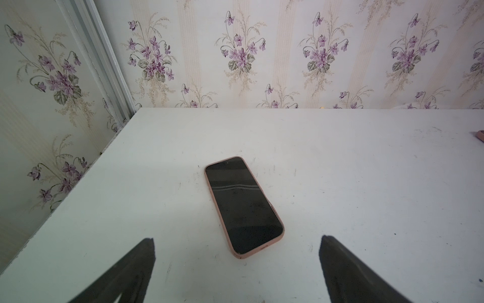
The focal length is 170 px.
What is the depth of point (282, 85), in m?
0.48
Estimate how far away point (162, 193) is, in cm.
27.1
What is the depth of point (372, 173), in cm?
30.1
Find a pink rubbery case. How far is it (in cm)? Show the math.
Pixel: (243, 207)
Edges: (219, 161), (263, 248)
Apparent span = √((263 - 219)² + (248 - 161)²) = 97 px
Physical span ≈ 14.7 cm
Depth = focal length · physical span / apparent span = 170 · 14.7 / 97 = 25.8 cm
